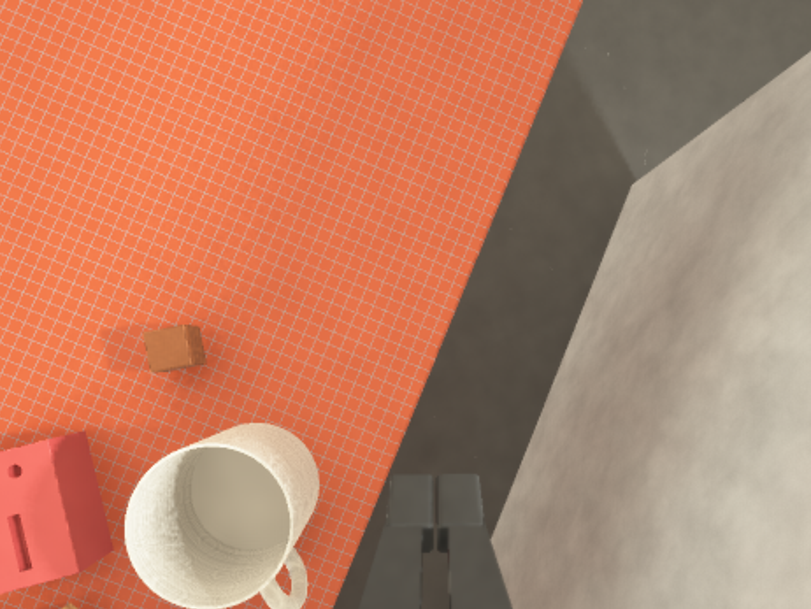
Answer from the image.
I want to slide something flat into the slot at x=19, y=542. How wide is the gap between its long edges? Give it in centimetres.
0.8 centimetres
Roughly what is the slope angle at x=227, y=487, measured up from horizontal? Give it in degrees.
0°
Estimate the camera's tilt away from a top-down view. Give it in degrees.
6°
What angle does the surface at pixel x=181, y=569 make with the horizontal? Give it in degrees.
90°
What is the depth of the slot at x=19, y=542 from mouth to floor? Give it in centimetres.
0.7 centimetres
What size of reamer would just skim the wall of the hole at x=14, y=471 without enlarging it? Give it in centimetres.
0.8 centimetres
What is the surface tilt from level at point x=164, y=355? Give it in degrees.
0°
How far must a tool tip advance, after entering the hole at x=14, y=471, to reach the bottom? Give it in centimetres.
0.7 centimetres
